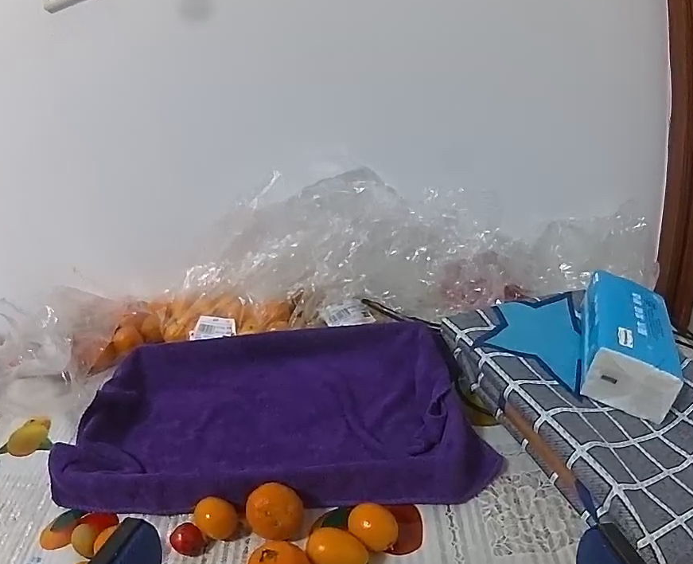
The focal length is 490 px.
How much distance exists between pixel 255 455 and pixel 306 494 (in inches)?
3.06

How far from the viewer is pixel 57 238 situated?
63.6 centimetres

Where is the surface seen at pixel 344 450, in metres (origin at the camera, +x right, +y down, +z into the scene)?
(-0.002, 0.140, 0.393)

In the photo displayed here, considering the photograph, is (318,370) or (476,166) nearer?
(318,370)

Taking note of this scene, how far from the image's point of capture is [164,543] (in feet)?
1.043

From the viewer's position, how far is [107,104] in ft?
1.878

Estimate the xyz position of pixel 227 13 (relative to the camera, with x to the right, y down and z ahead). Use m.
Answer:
(-0.148, -0.343, 0.537)

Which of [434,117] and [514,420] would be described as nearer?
[514,420]

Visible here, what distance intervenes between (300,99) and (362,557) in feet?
1.675

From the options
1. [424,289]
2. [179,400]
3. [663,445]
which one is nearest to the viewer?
[663,445]

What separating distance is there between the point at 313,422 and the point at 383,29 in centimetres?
46.3

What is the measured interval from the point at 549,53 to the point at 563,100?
0.067m

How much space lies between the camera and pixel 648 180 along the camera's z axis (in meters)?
0.606

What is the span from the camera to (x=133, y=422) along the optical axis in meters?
0.449

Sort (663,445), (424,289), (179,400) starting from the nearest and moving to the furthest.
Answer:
(663,445)
(179,400)
(424,289)

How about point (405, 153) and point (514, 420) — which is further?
point (405, 153)

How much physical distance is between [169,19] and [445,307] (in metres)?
0.499

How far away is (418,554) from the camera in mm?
295

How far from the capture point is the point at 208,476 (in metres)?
0.335

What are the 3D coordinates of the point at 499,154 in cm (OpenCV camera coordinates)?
(19.3, -17.2, 60.4)

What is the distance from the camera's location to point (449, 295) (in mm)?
560

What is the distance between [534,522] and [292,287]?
1.300 ft

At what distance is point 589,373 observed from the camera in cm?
37.6
